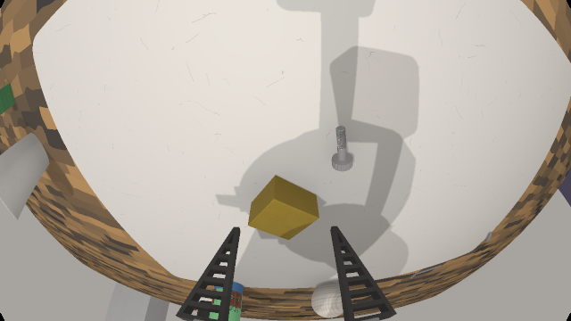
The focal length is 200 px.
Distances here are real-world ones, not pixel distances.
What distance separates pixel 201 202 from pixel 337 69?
0.425 feet

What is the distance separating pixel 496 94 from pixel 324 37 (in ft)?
0.433

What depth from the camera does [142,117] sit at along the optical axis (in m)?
0.097

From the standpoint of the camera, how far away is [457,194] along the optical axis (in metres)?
0.141

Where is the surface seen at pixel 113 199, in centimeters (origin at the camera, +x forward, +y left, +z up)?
(14.9, 17.4, -3.9)

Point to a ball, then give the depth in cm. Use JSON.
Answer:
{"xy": [327, 300], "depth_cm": 21.9}

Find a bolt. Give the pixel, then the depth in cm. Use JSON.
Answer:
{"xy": [342, 160], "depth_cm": 10.6}

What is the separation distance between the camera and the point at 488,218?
18.3cm

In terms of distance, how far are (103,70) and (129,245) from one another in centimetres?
26.4

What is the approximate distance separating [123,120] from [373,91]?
148 millimetres

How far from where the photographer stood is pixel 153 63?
0.259 ft

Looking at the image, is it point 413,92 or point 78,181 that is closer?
point 413,92

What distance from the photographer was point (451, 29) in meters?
0.063

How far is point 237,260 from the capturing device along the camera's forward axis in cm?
20.7

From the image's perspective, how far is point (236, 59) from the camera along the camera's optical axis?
0.081m

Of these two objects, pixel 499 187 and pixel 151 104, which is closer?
pixel 151 104

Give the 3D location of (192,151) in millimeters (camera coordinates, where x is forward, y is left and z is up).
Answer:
(113, 56, 6)

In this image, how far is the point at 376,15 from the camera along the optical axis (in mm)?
66

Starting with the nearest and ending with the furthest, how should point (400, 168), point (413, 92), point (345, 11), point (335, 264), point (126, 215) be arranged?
1. point (345, 11)
2. point (413, 92)
3. point (400, 168)
4. point (126, 215)
5. point (335, 264)

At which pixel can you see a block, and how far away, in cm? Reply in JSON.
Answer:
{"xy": [283, 209], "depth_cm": 11.2}
